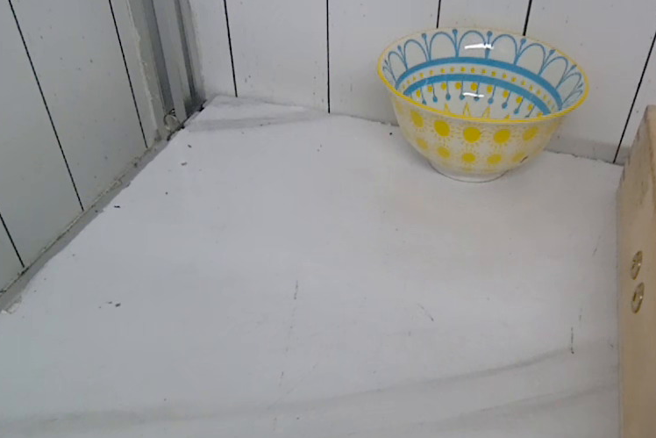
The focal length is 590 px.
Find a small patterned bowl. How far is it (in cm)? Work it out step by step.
Pixel: (488, 90)
Opposite edges: (419, 152), (518, 35)
Apparent span = √((518 - 419)² + (152 - 35)²) = 153 px
Actual span ≈ 9.7 cm
Distance from the camera = focal length · actual span / apparent span = 590 · 9.7 / 153 = 37.4 cm
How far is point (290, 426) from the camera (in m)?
0.231
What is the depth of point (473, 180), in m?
0.357
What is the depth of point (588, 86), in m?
0.339
